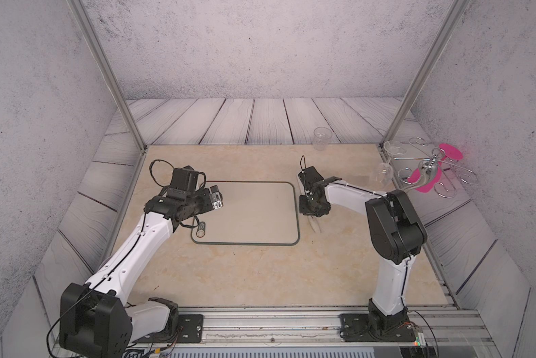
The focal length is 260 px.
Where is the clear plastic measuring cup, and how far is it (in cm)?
(322, 135), 122.1 cm
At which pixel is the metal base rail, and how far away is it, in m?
(436, 326), 0.757 m
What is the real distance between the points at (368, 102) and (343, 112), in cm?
10.5
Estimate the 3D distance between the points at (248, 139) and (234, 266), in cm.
60.4
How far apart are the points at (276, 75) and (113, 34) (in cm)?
59.7
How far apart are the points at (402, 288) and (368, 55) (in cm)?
77.5
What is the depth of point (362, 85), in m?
1.037
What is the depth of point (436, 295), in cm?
81.0
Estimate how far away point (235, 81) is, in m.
1.027
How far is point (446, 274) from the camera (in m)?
0.889
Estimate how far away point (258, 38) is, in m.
0.901
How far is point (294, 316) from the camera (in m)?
0.780
